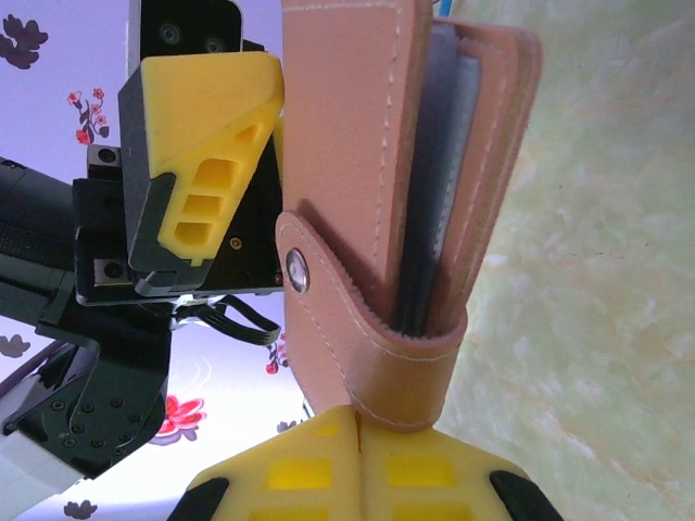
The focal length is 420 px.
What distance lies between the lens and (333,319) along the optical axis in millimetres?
88

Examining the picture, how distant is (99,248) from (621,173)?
0.234 m

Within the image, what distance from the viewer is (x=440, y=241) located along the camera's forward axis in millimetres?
72

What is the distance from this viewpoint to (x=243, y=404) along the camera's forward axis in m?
0.668

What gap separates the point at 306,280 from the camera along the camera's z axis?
3.81 inches

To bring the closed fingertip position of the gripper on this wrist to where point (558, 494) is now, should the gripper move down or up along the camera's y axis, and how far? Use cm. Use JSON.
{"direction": "down", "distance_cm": 9.1}

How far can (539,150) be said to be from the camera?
0.258 metres

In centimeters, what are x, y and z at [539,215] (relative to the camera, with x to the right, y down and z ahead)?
(11.4, -2.8, 25.5)

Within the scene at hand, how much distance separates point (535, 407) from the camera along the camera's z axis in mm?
247

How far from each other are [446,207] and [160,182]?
0.072 meters

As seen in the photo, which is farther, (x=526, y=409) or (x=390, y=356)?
(x=526, y=409)

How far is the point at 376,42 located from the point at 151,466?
729 mm

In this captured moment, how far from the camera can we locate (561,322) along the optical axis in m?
0.234

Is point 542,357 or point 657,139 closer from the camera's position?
point 657,139

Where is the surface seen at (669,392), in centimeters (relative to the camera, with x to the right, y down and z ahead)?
(13.7, 5.6, 17.9)

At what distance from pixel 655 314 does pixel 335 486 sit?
0.617 ft

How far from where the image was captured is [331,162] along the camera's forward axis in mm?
87

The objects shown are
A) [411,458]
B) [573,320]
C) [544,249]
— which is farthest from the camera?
[544,249]

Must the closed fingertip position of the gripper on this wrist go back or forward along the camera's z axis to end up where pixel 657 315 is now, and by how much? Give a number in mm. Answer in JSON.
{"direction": "forward", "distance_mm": 93}

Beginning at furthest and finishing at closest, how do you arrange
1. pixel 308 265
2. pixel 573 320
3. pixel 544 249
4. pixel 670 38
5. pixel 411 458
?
pixel 544 249 > pixel 573 320 > pixel 670 38 > pixel 308 265 > pixel 411 458

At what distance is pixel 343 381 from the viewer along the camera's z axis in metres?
0.088

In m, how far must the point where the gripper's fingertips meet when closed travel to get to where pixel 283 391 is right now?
0.632

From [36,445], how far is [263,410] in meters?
0.458

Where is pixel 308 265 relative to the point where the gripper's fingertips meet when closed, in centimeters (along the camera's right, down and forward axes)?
(-1.1, -3.6, 0.2)

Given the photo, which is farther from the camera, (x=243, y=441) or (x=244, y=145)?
(x=243, y=441)

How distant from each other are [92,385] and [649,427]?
0.924ft

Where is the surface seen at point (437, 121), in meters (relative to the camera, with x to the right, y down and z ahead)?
(0.014, -0.023, 0.069)
